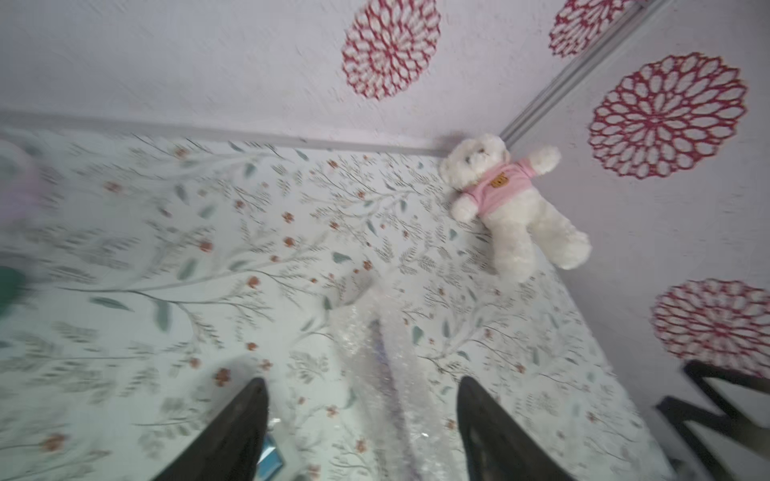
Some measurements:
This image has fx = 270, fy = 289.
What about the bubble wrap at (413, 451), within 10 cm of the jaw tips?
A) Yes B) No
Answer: B)
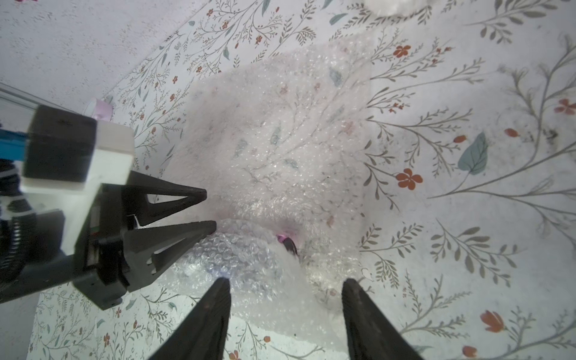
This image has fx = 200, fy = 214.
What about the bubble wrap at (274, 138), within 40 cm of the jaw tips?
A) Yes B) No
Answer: A)
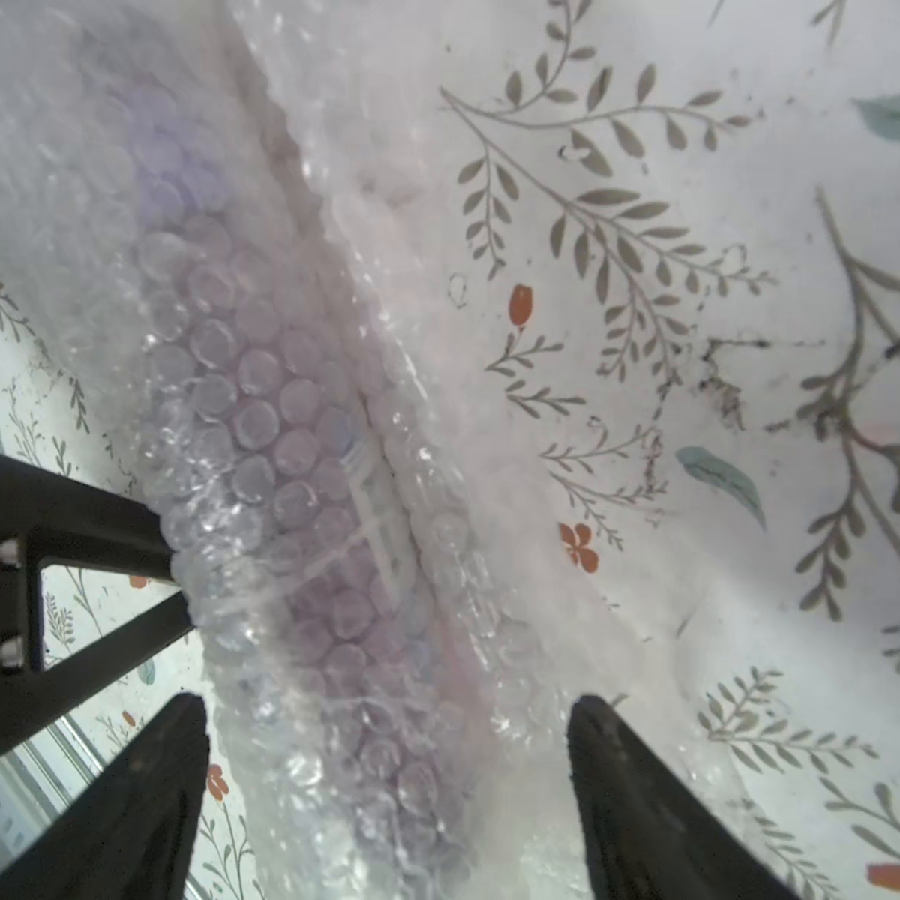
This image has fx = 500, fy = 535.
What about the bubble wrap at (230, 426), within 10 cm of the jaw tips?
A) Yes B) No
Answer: A)
